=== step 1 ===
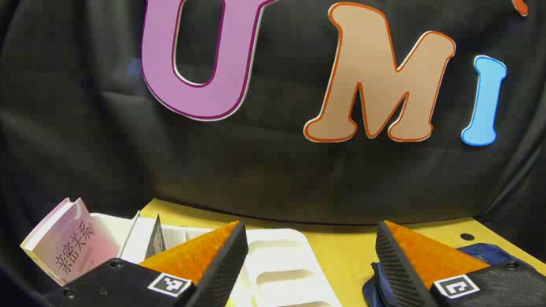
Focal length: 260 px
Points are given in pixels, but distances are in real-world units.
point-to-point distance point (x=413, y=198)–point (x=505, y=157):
0.369 m
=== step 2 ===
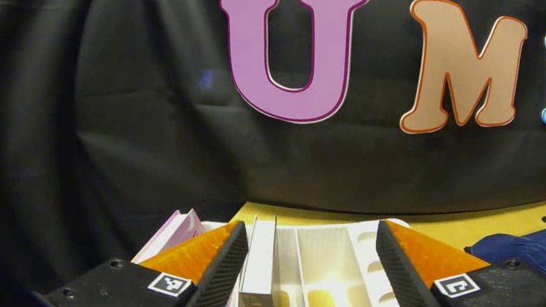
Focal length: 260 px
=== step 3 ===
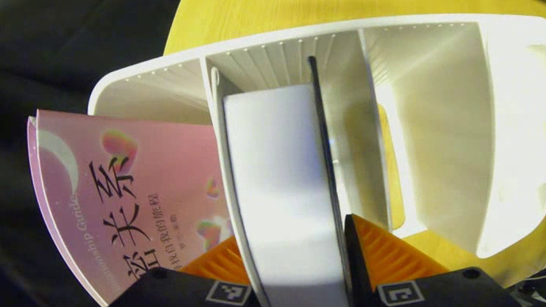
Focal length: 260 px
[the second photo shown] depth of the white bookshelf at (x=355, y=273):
0.324 m
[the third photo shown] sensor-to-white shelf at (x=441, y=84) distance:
0.170 m
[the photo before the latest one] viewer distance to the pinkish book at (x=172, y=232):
0.277 m
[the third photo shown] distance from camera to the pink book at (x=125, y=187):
0.119 m
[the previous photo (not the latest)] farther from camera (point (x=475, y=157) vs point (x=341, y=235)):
point (x=475, y=157)
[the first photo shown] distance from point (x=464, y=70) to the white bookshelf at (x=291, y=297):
0.638 m
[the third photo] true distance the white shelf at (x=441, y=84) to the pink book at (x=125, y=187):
0.242 m
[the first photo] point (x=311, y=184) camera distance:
0.592 m
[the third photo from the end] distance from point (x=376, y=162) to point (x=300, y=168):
0.178 m
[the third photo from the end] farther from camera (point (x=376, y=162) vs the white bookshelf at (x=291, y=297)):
point (x=376, y=162)
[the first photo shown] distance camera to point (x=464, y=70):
0.450 m
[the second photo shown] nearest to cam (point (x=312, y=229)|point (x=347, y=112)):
point (x=312, y=229)
